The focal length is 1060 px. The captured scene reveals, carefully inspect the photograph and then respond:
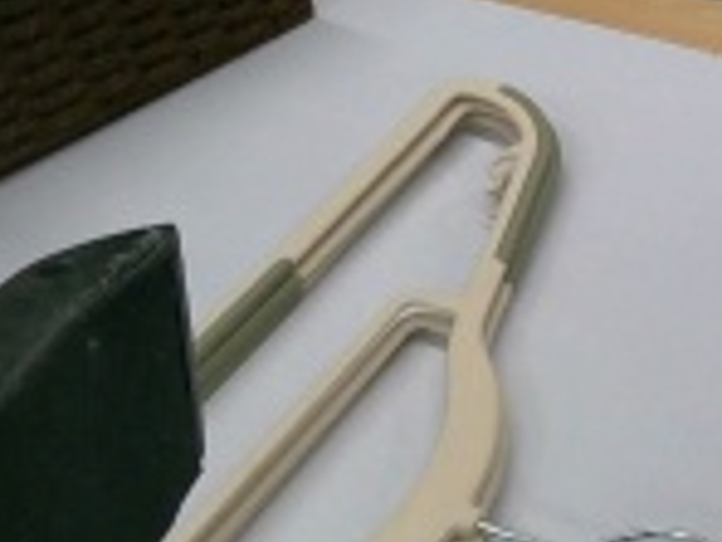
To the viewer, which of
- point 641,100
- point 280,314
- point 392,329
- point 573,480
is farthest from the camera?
point 641,100

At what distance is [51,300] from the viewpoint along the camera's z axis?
0.082 metres

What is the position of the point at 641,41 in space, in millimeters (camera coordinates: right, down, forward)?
(141, -116, 517)

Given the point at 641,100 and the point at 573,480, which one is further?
the point at 641,100

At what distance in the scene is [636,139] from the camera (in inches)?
17.56

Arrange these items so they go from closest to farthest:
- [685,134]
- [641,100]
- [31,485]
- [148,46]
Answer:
[31,485] < [685,134] < [641,100] < [148,46]

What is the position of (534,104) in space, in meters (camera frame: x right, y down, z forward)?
(0.075, -0.071, 0.450)

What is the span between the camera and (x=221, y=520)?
32.4 cm

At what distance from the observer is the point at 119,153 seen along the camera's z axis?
52.4 cm

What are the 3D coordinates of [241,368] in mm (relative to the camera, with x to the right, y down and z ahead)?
(-38, 33, 383)

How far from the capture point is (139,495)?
0.089 meters

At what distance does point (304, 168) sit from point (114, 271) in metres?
0.397

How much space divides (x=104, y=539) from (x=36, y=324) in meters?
0.017

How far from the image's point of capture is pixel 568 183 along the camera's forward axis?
0.431 meters

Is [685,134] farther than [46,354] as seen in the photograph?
Yes

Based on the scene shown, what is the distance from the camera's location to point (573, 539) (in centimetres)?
29.4

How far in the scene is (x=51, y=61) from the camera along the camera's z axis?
0.520m

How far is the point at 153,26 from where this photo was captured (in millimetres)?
546

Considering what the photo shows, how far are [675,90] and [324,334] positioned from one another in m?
0.206

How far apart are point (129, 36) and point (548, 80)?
0.203m

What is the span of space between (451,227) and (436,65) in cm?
14.3

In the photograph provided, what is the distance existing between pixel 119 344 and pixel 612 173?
14.50 inches

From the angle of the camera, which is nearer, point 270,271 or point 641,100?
point 270,271
